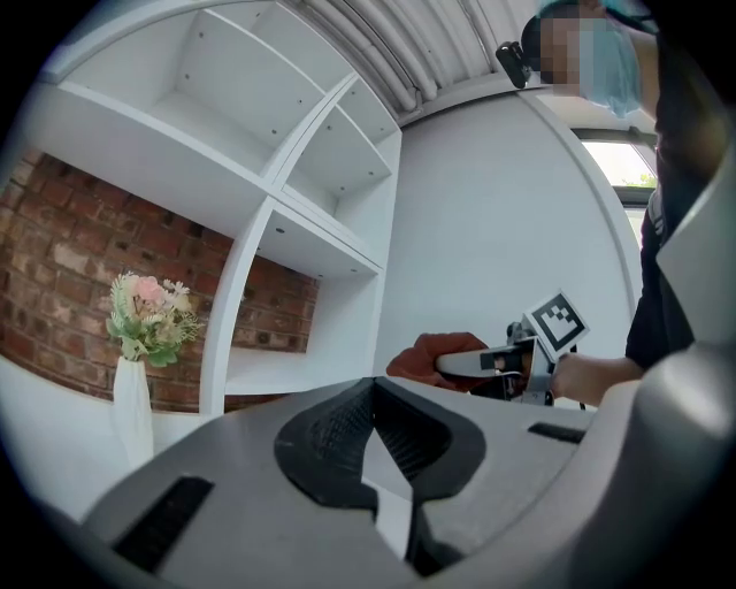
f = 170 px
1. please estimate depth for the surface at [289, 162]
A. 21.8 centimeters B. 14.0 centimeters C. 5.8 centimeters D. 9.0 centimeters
A. 21.8 centimeters
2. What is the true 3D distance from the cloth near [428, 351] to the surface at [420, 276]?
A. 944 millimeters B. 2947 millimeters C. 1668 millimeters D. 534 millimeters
D. 534 millimeters
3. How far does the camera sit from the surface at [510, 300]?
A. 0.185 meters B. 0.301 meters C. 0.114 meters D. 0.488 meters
D. 0.488 meters
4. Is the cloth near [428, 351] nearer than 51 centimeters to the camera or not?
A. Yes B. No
A. Yes
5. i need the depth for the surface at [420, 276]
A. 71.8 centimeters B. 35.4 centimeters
A. 71.8 centimeters
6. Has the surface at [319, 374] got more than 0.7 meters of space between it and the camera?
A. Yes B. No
B. No
